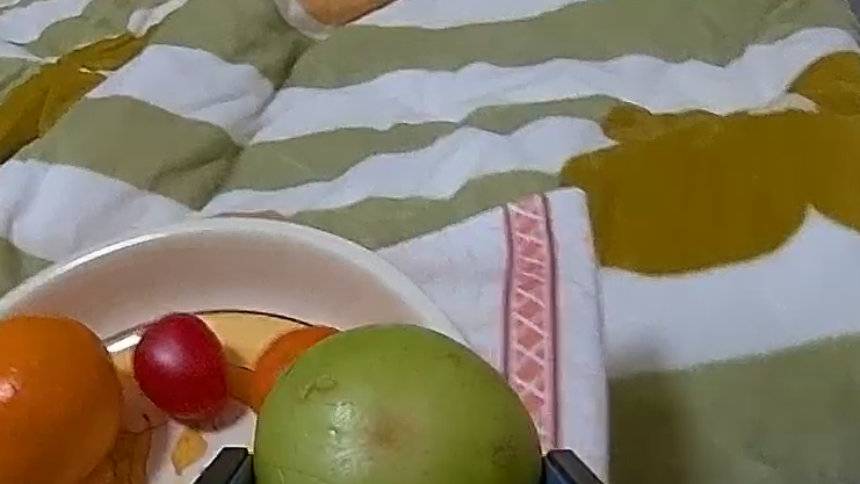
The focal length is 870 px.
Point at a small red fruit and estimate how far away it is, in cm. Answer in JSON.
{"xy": [176, 356], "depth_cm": 26.2}
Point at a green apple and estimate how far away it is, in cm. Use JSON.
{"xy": [395, 461], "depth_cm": 12.1}
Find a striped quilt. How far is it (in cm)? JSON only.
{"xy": [382, 27], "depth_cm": 74.7}
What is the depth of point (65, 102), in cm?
71.4
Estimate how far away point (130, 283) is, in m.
0.29
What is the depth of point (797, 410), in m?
0.36
